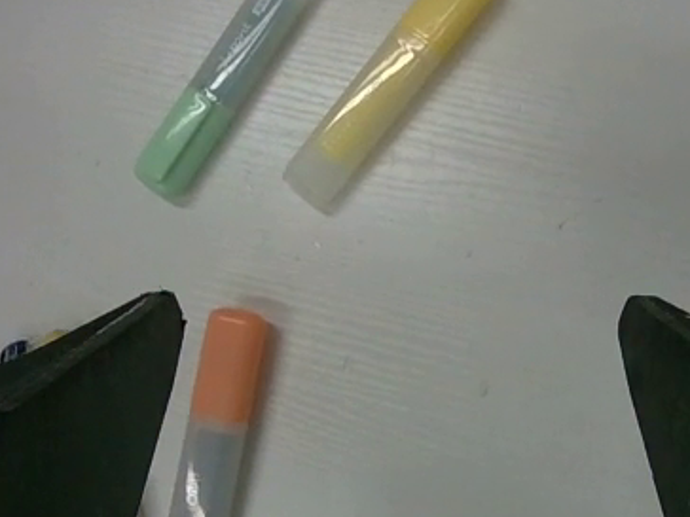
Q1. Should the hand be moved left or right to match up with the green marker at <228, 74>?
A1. left

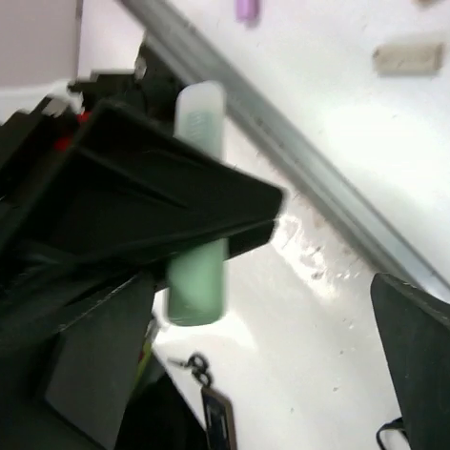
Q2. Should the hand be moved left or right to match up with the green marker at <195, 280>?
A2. left

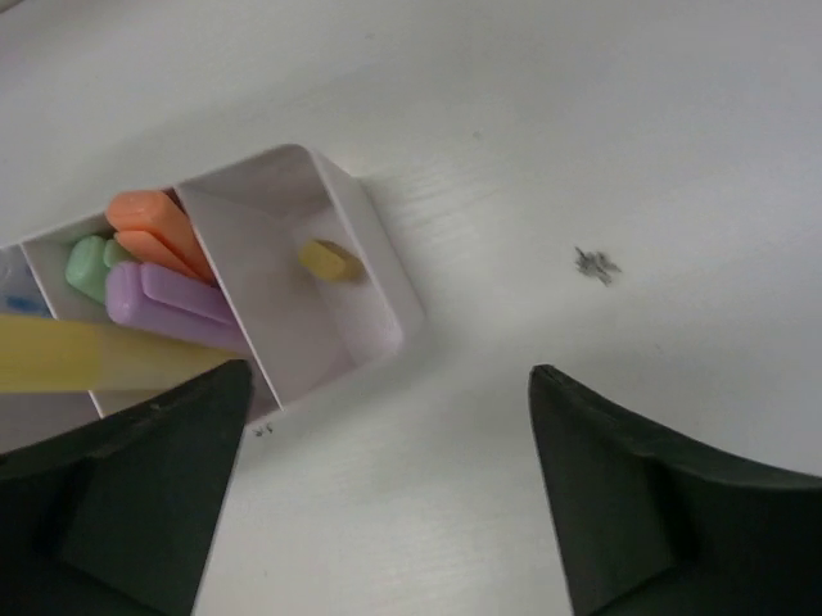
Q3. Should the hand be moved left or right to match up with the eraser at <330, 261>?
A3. left

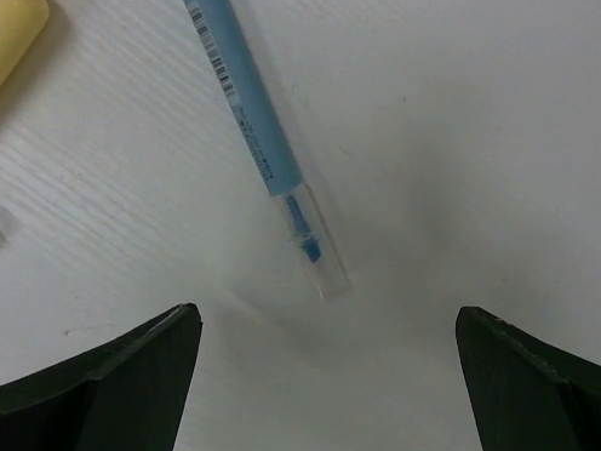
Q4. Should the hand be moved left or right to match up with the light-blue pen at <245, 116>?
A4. left

